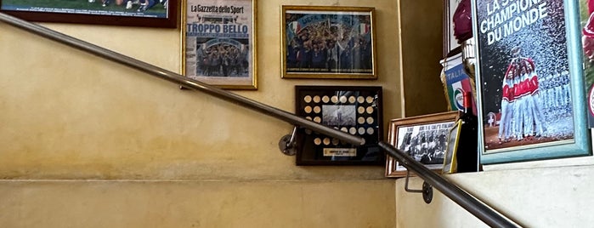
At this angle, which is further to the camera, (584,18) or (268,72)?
(268,72)

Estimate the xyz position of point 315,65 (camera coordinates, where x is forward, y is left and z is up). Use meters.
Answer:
(2.13, -0.07, 0.18)

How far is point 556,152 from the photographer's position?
46.6 inches

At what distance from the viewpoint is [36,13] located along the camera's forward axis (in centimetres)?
203

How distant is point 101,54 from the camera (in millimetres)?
1969

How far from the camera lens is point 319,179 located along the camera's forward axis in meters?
2.07

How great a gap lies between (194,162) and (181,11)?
0.57 metres

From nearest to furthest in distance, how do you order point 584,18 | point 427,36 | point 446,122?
point 584,18, point 446,122, point 427,36

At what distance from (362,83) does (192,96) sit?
0.65 meters

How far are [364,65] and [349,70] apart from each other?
7 cm

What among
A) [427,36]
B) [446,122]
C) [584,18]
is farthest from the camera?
[427,36]

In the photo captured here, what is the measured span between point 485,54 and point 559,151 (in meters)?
0.36

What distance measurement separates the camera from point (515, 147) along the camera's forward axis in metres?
1.33

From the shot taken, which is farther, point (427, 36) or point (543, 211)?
point (427, 36)

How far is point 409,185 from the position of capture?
1.95 meters

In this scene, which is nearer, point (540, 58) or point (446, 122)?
point (540, 58)

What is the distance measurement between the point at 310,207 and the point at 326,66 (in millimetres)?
531

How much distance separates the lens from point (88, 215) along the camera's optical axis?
1.92m

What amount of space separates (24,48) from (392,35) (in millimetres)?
1375

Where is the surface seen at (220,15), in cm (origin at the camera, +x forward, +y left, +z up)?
(213, 29, 37)

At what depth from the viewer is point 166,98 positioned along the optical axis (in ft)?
6.75

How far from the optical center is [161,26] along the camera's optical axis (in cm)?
209

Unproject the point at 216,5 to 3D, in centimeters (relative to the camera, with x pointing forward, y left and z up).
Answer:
(213, 31, 41)
